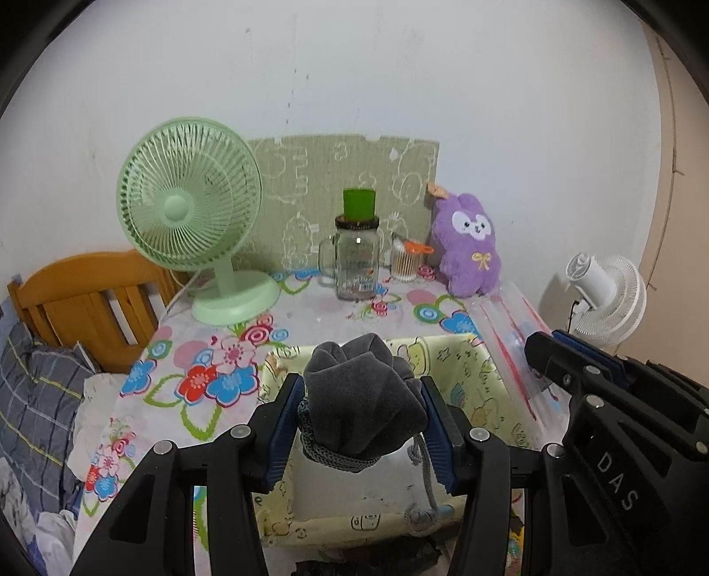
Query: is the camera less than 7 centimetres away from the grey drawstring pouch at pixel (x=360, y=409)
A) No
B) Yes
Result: A
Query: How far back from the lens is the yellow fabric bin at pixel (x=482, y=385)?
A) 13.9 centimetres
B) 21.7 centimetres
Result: B
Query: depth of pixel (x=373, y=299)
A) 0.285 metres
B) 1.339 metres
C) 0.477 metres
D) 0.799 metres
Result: C
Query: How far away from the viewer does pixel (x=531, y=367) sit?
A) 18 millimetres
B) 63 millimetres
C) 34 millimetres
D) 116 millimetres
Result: D
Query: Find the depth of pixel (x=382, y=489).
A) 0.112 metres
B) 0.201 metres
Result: B
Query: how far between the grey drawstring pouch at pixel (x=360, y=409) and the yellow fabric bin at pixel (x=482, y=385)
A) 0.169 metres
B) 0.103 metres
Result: A
